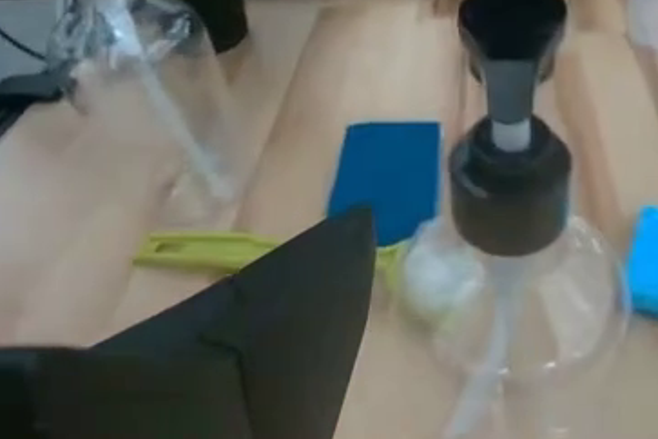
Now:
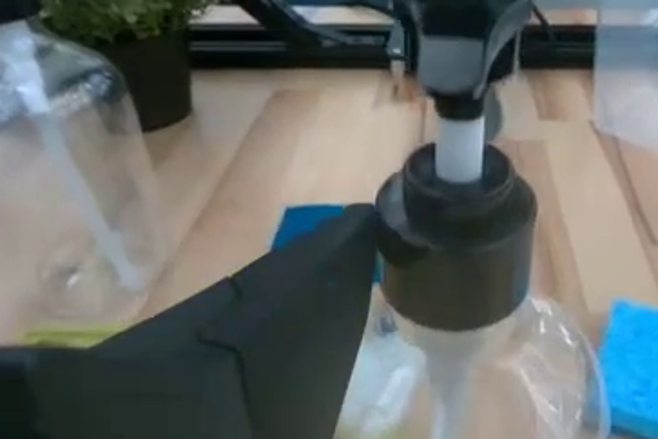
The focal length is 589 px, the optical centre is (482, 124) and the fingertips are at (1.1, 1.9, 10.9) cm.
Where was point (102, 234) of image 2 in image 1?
[194, 154]
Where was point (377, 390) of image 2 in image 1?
[453, 292]
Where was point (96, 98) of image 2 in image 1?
[182, 41]
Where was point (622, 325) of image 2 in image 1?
[649, 227]
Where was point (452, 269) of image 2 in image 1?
[505, 213]
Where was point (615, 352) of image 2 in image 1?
[643, 250]
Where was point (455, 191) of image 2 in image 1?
[509, 158]
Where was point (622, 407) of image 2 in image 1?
[648, 294]
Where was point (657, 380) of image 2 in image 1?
out of view
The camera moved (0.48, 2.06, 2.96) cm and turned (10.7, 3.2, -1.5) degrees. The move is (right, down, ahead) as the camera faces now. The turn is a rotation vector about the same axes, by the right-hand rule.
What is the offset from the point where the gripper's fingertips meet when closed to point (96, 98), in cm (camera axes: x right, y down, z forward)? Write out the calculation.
Same point in image 1: (182, 41)
Lens distortion: small
With the camera's turn undone = (182, 41) rotated by (-10.7, -3.2, 1.5) degrees = (144, 142)
Shift in x = 144 - 96 = 48 px
Pixels from centre = 144 - 482 = -338 px
Depth = (focal length · move right - pixels from centre · move ahead) / shift = (589 · 0.48 - (-338) · 2.96) / 48 = (282.72 - (-1000.48)) / 48 = 1283.2 / 48 = 26.7 cm
Right of the camera ≈ -17.7 cm
Down from the camera ≈ -1.2 cm
Offset = (right, down, depth) - fingertips = (-17.7, -1.2, 26.7) - (1.1, 1.9, 10.9) = (-18.8, -3.1, 15.8) cm
Between the fingers? no
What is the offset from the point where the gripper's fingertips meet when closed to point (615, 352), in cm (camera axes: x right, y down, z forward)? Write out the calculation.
Same point in image 1: (643, 250)
Lens distortion: small, but the shift is too small to rely on once the turn is undone
Depth by eye ≈ 26.3 cm
Right of the camera = (x - centre x) · depth / focal length = (615 - 482) · 26.3 / 589 = 5.9 cm
Down from the camera = (y - centre y) · depth / focal length = (352 - 124) · 26.3 / 589 = 10.2 cm
Offset = (right, down, depth) - fingertips = (5.9, 10.2, 26.3) - (1.1, 1.9, 10.9) = (4.8, 8.3, 15.4) cm
Between the fingers? no
